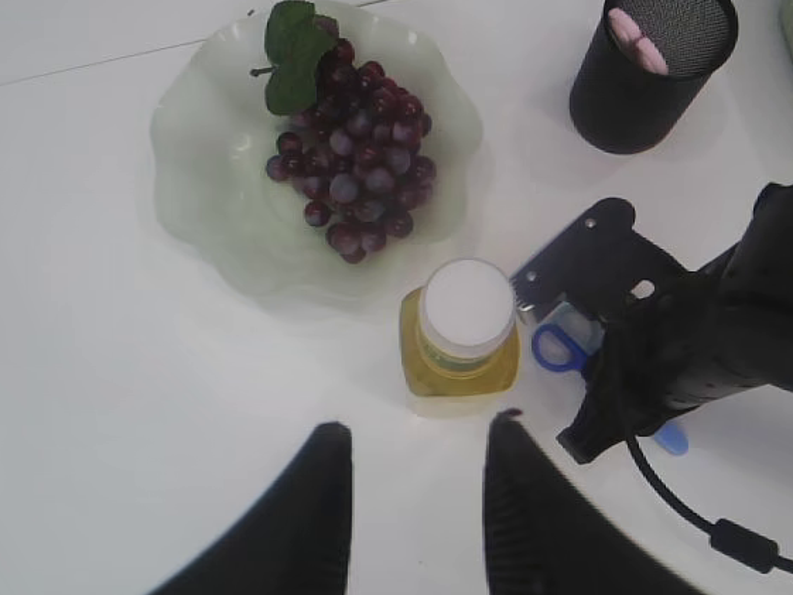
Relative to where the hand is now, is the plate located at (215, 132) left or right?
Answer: left
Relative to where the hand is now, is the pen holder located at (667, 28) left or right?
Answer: right
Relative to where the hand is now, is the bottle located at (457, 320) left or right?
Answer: right
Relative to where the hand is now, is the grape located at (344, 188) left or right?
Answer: left
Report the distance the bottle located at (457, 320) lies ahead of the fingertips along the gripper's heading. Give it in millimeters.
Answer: 155
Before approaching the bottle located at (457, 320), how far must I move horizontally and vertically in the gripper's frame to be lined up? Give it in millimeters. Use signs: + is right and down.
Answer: [17, 39]
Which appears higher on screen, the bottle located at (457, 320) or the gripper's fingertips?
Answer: the bottle located at (457, 320)
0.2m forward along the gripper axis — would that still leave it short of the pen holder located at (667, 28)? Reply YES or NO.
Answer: YES
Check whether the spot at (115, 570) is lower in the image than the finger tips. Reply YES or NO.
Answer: YES
